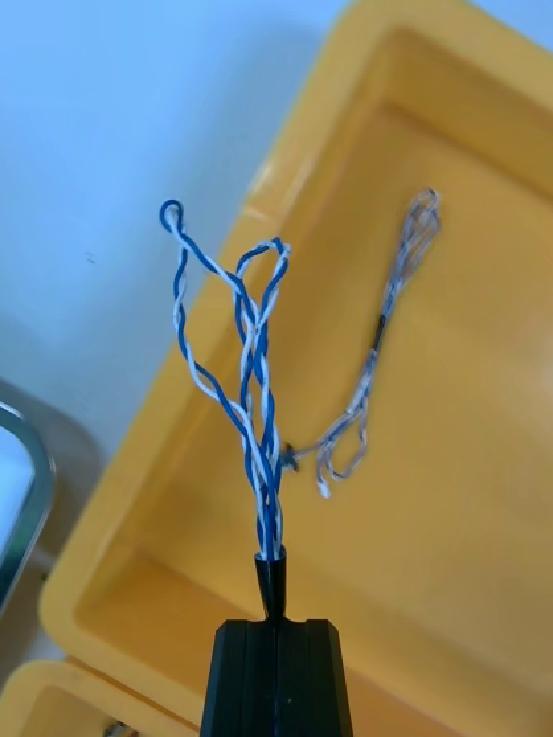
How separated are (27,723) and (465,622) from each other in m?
0.228

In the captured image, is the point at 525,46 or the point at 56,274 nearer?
the point at 525,46

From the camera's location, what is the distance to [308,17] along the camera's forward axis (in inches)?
9.43

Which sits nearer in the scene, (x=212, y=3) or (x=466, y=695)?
(x=212, y=3)

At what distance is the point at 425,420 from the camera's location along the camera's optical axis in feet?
0.858

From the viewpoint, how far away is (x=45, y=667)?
9.34 inches

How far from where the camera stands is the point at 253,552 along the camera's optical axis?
0.937 ft

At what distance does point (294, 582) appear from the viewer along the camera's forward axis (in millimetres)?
286

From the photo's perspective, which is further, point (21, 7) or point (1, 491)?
point (1, 491)

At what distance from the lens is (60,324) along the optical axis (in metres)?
0.278

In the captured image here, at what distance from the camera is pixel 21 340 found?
281mm

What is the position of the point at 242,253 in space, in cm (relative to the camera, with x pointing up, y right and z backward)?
(4.3, -1.3, -19.7)

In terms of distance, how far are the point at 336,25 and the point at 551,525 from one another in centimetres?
24.7

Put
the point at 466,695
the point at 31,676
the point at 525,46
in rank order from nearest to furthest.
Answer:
the point at 525,46, the point at 31,676, the point at 466,695

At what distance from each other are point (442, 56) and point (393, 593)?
25.1 cm

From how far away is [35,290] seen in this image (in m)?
0.276

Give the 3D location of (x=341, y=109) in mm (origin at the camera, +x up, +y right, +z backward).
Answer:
(91, 23, -185)

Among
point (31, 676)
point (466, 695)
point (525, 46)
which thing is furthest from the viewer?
point (466, 695)

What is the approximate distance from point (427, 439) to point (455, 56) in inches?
6.55

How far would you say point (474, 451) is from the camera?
26.2cm

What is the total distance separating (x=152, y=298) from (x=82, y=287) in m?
0.038

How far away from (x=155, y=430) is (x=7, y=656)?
221mm

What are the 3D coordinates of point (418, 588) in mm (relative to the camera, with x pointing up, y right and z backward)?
(-119, 77, -278)
